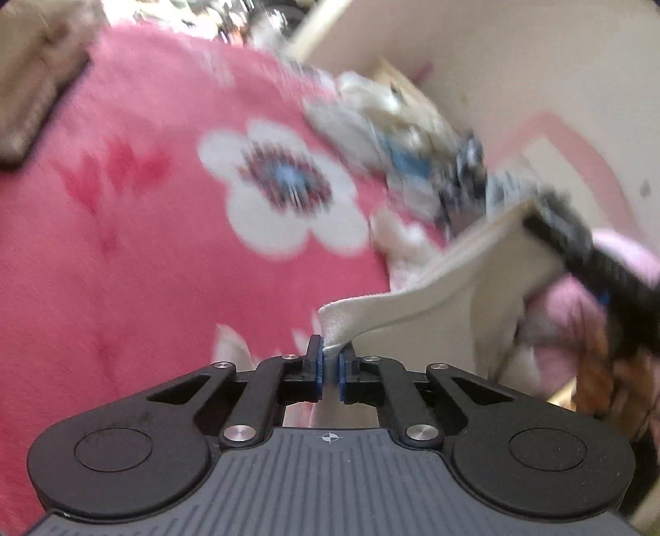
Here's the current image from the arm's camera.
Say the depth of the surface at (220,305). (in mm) 221 mm
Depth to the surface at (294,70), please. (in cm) 64.1 cm
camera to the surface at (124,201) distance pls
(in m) 0.213 m
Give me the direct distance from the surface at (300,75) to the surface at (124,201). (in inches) 23.9 in
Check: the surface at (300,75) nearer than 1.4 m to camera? yes
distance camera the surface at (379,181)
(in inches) 21.2 in
